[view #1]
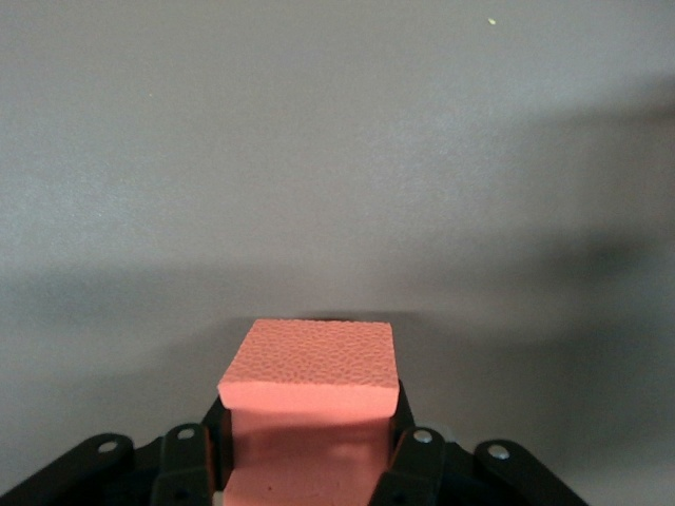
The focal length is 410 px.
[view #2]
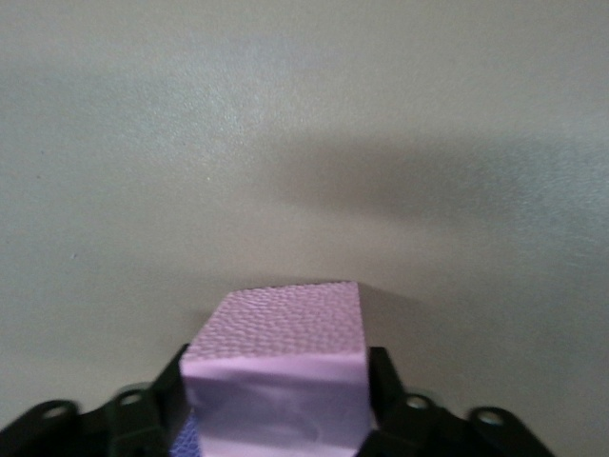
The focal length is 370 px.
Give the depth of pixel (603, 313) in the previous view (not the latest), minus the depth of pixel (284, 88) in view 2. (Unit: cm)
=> 7.5 centimetres
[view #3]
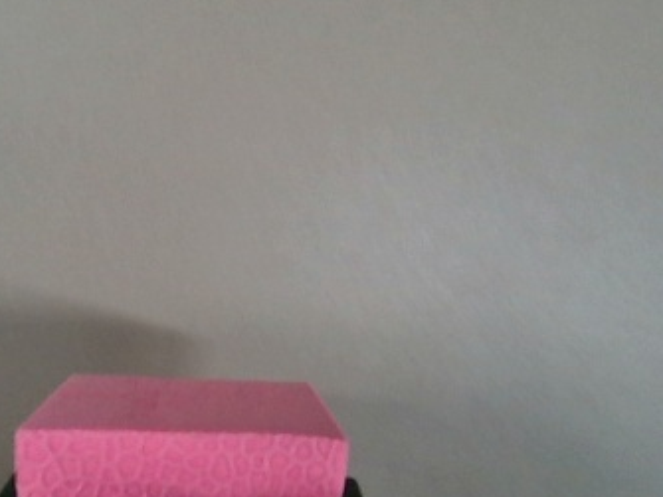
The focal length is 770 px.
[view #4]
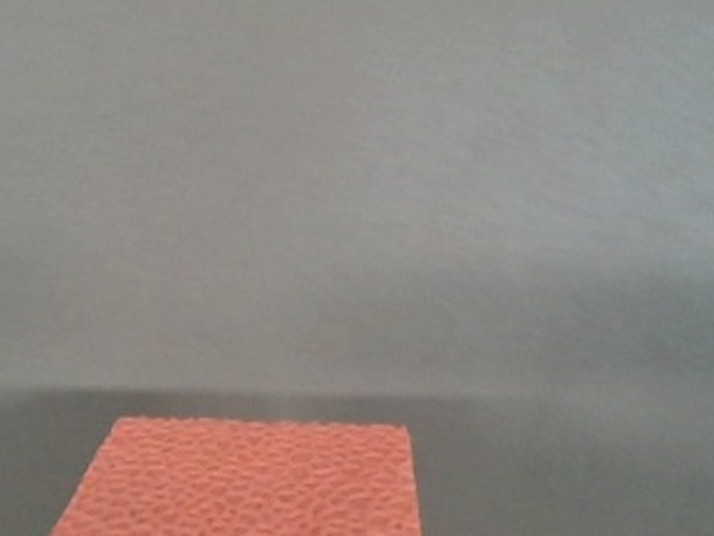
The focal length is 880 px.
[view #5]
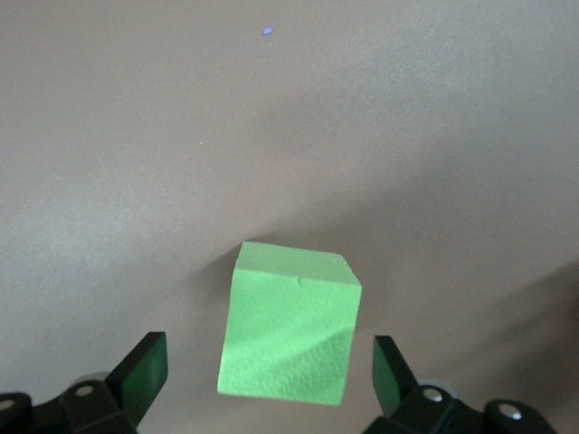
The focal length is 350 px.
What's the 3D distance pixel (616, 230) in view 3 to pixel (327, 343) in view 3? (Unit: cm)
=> approx. 11.0 centimetres
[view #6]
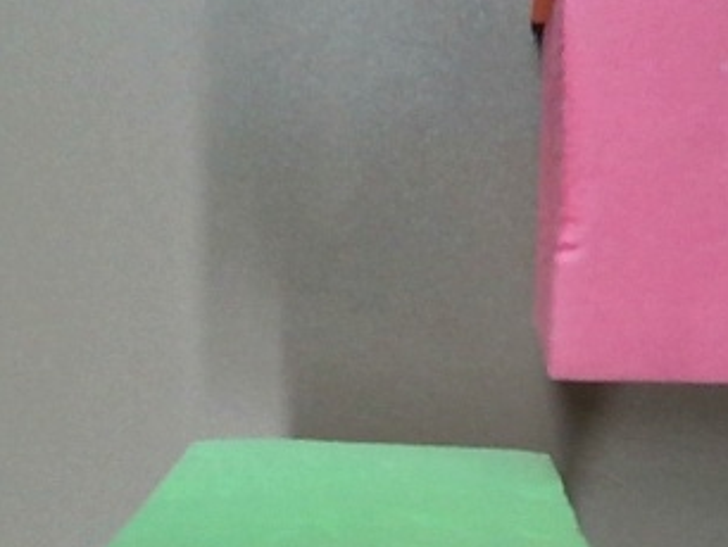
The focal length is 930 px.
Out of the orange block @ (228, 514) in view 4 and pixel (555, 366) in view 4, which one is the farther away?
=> pixel (555, 366) in view 4
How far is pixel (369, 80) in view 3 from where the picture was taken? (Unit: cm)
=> approx. 25.5 centimetres
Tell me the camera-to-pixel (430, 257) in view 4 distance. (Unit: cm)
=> approx. 25.6 centimetres
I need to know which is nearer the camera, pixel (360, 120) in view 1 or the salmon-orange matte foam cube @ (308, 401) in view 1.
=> the salmon-orange matte foam cube @ (308, 401) in view 1
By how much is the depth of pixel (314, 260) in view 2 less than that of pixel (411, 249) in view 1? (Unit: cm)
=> 5.0 centimetres
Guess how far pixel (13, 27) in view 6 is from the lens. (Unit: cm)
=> approx. 20.3 centimetres
